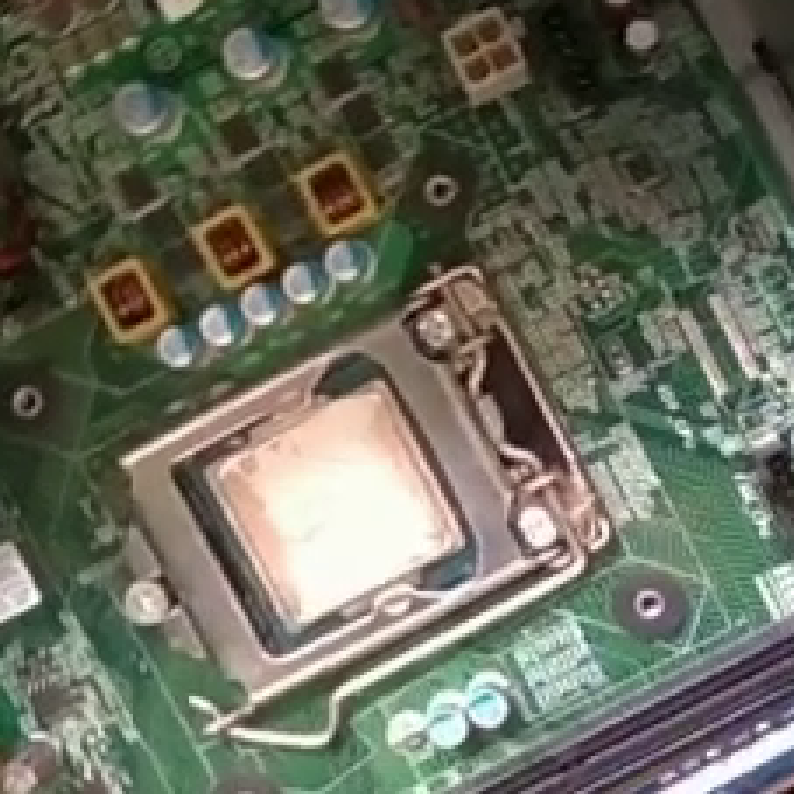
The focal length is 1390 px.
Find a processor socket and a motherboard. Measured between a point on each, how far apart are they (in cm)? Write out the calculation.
Processor socket: at (348, 515), depth ~ 22.0 cm
Motherboard: at (169, 435), depth ~ 22.0 cm
Gap in the image plane ~ 3.1 cm
Depth gap = 22.0 - 22.0 = 0.0 cm
Distance = sqrt(gap in the image plane**2 + depth gap**2) = sqrt(3.1**2 + 0.0**2) = 3.1 cm
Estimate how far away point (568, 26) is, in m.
0.217
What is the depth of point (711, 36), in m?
0.220
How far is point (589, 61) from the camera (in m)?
0.219
